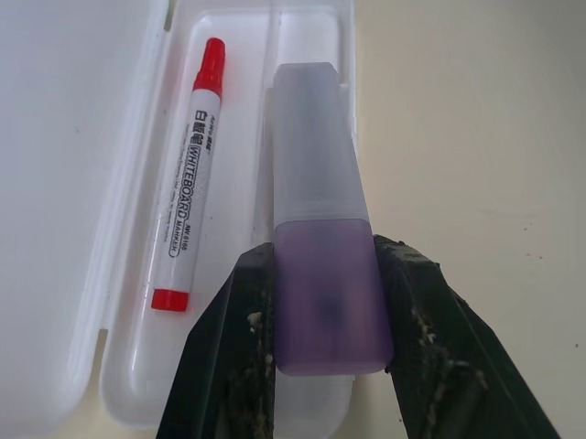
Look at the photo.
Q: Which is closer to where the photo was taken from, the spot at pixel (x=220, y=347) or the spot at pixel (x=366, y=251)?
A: spot at pixel (x=220, y=347)
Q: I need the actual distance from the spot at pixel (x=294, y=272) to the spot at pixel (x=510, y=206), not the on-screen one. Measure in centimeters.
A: 11.8
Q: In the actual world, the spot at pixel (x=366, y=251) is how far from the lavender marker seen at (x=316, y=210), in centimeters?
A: 1.8
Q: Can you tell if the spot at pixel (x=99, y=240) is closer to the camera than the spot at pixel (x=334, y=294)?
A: nope
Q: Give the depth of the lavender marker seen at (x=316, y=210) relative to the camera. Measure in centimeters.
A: 9.9
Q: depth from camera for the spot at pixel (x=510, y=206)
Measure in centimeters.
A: 15.7
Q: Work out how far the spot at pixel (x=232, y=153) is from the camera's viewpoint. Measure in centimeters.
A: 17.4
